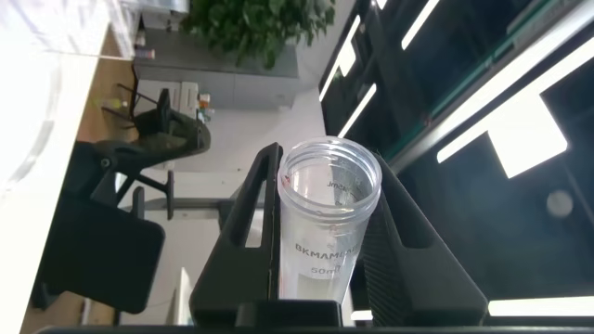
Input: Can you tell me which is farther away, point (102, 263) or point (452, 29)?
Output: point (452, 29)
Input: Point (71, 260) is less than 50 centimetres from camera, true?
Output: no
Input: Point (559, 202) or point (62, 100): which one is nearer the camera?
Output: point (62, 100)
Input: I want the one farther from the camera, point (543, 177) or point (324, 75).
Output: point (324, 75)
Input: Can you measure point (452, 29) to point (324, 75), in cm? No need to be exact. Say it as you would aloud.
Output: one hundred fifty-nine centimetres
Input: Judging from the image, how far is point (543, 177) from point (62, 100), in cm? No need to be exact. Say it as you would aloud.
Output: three hundred forty-one centimetres
